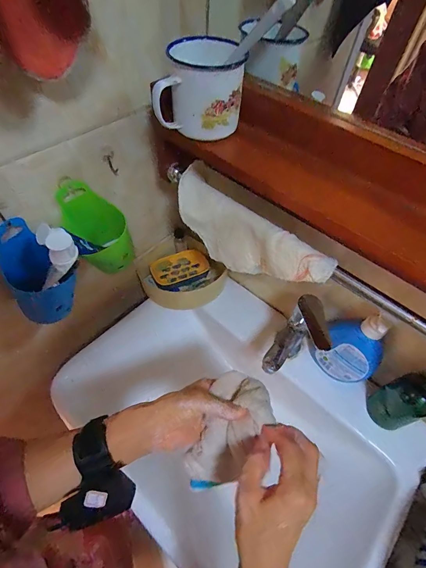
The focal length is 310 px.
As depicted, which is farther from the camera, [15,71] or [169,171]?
[169,171]

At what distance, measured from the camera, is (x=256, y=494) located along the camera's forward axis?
0.281m

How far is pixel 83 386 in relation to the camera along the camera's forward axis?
0.603 m

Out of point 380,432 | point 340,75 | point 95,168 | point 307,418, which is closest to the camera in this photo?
point 95,168

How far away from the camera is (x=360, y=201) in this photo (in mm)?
382

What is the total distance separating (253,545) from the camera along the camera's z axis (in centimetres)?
26.8

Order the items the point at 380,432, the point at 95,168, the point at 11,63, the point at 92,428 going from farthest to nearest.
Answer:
the point at 380,432 → the point at 95,168 → the point at 92,428 → the point at 11,63

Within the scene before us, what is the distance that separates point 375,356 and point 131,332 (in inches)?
18.39

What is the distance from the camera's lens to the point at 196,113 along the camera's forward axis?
374 mm

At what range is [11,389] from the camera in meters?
0.587

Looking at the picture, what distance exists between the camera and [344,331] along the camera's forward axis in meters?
0.539

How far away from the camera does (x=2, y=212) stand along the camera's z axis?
1.294 ft

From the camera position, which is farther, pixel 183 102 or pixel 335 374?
pixel 335 374

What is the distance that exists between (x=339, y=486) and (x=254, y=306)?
366mm

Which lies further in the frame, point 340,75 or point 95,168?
point 340,75

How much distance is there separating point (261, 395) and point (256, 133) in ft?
1.076

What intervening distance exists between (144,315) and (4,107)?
427mm

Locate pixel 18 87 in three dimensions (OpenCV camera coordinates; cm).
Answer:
(-20.2, -20.5, 31.9)

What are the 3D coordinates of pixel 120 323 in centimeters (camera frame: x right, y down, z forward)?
(-19.7, 8.5, 65.4)

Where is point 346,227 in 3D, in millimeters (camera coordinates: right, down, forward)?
(177, -74, 404)

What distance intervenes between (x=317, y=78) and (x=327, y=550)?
101.1cm

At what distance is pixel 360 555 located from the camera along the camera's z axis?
46.2cm

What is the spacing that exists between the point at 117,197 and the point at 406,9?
1.597 metres
